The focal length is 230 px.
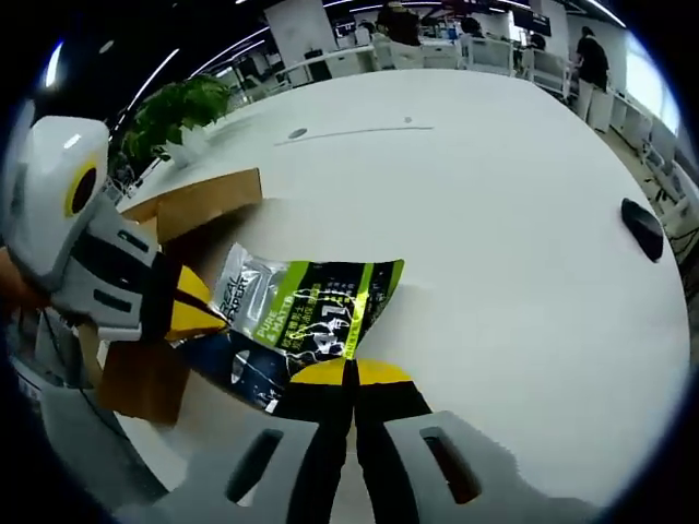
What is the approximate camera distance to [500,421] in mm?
95

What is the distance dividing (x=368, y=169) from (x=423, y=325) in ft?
0.645

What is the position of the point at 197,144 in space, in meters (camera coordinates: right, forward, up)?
(-0.488, 0.547, 0.360)

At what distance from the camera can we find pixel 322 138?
0.358 meters

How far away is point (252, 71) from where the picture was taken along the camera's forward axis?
3805mm

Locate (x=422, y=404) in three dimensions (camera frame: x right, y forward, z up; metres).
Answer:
(0.024, 0.064, -0.050)

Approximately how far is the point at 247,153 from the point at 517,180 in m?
0.486

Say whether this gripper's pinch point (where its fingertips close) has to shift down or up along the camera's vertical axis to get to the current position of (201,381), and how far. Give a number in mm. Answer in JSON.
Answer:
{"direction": "down", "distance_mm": 60}

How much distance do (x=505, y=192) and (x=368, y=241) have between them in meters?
0.159

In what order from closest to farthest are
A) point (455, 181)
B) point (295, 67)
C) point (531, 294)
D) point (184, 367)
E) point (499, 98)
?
point (531, 294) → point (184, 367) → point (455, 181) → point (499, 98) → point (295, 67)

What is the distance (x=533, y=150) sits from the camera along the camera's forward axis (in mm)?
230

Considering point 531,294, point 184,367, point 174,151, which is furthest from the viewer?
point 174,151

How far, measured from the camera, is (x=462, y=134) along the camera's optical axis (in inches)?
10.89

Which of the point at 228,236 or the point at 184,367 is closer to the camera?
the point at 184,367

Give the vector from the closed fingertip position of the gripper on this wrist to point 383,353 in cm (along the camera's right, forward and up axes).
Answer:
(1.1, 1.8, -0.9)

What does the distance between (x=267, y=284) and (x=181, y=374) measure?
0.140 metres

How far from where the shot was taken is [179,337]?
0.117m

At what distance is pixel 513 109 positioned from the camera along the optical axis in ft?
1.027

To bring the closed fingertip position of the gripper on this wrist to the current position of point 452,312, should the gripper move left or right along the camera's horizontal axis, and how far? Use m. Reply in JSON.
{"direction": "right", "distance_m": 0.061}

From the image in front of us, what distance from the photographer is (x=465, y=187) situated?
214 millimetres

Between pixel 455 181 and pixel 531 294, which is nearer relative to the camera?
pixel 531 294

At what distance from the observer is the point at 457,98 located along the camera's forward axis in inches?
14.58

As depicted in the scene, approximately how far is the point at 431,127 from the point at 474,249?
0.240 meters

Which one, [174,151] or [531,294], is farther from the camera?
[174,151]

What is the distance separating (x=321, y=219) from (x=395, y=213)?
7.6cm

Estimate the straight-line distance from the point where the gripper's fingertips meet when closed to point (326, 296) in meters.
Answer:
0.049

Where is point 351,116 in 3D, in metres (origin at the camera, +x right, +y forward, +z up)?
(0.001, 0.394, 0.279)
